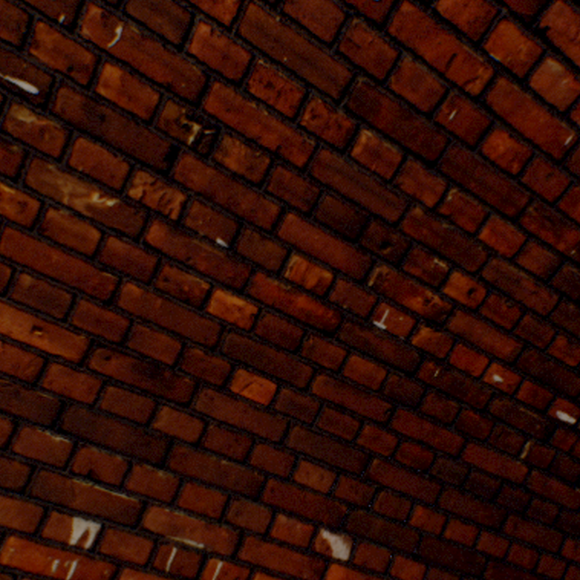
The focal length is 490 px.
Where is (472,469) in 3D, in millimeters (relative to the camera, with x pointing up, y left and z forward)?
(-645, -651, 1678)

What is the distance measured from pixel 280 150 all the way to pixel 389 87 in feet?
1.04

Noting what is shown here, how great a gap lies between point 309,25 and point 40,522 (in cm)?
144

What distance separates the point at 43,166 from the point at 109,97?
0.77 feet

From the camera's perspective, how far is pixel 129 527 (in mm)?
1301

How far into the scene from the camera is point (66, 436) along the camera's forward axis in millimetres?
1286

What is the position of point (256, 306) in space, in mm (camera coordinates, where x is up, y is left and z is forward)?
(-58, 99, 1442)

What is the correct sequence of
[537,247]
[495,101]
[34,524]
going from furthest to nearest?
[537,247]
[495,101]
[34,524]

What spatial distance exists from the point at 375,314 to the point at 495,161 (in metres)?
0.53

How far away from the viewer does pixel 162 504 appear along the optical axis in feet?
4.40

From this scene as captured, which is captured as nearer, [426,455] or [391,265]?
[391,265]

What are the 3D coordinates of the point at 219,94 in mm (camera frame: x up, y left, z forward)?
(475, 177, 1317)

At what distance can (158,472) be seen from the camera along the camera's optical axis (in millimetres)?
1352

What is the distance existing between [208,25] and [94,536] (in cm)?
135

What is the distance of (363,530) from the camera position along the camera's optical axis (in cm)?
154

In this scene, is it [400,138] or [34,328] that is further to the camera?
[400,138]

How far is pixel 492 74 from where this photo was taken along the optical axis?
4.48 ft

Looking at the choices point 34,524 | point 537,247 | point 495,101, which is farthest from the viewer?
point 537,247

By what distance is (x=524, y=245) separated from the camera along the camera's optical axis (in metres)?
1.55

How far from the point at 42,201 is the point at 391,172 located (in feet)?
3.03

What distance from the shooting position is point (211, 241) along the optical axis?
1.39 meters

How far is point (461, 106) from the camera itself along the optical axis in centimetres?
139

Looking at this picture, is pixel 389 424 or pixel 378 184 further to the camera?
pixel 389 424
